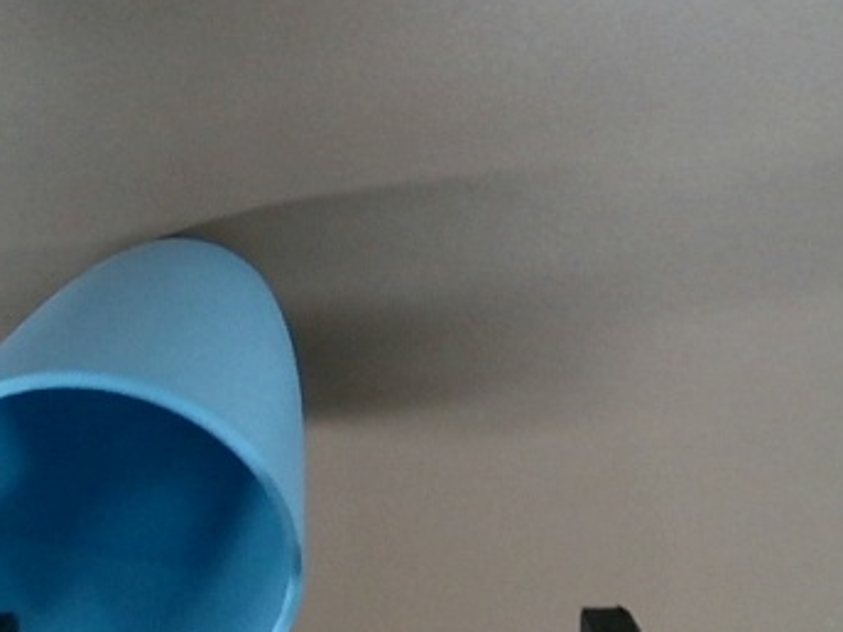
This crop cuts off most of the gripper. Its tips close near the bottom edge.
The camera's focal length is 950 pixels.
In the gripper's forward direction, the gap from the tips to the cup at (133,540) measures seven centimetres.
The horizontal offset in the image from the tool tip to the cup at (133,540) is five centimetres to the left.
